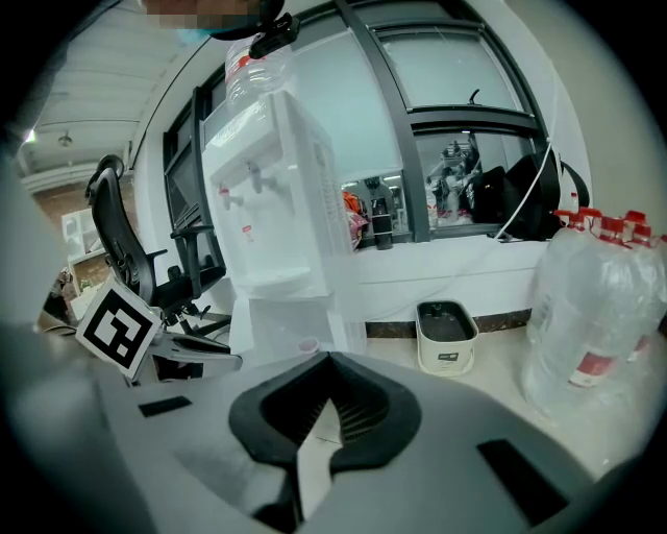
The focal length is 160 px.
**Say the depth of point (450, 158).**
Point (450, 158) sits about 68.6 cm away.

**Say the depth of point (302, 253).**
Point (302, 253) sits about 32.1 cm away.

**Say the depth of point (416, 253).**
Point (416, 253) sits about 61.7 cm away.

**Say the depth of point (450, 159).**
Point (450, 159) sits about 68.9 cm away.

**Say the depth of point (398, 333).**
Point (398, 333) sits about 64.5 cm away.

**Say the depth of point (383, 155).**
Point (383, 155) sits about 73.1 cm away.

